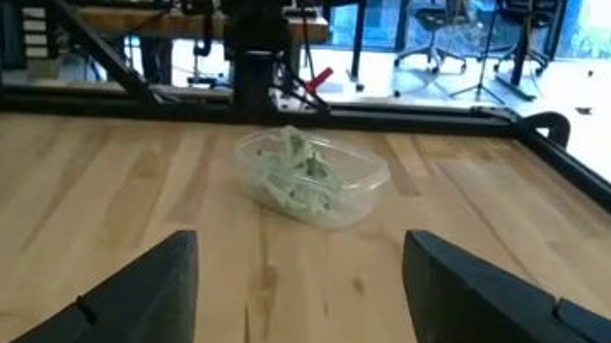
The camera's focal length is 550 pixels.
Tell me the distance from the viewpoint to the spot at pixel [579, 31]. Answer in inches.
It's 167.8 inches away.

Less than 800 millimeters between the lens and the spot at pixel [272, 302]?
Yes.

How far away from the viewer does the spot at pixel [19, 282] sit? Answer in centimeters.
The depth is 37.9 centimeters.

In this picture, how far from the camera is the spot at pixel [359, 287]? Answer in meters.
It's about 0.417 meters away.

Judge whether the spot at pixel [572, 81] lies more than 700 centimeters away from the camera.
No.

